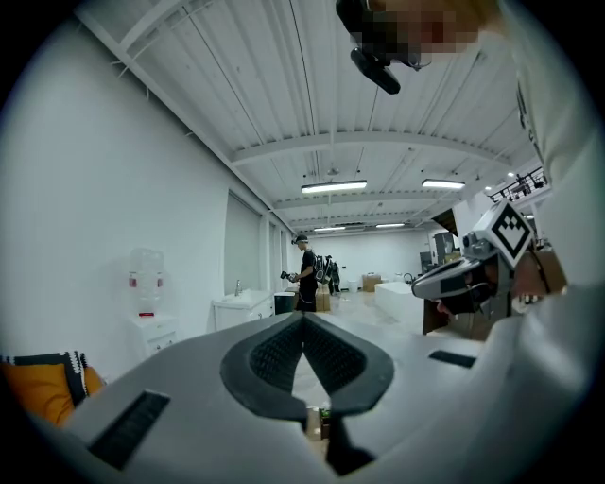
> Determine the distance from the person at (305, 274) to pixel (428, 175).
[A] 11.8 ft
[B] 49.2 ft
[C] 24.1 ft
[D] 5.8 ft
[A] 11.8 ft
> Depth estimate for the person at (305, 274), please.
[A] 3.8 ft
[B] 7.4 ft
[B] 7.4 ft
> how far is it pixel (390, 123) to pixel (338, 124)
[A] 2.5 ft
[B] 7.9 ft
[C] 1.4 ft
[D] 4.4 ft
[A] 2.5 ft
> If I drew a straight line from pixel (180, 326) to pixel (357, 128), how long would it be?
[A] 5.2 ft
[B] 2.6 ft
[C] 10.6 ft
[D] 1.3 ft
[C] 10.6 ft
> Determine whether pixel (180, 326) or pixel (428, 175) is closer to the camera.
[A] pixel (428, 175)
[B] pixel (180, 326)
[B] pixel (180, 326)
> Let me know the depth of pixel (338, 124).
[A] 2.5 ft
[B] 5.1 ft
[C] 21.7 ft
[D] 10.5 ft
[B] 5.1 ft
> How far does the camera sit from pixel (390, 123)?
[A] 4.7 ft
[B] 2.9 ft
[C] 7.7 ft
[A] 4.7 ft
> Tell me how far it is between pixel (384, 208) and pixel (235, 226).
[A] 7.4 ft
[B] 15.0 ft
[B] 15.0 ft
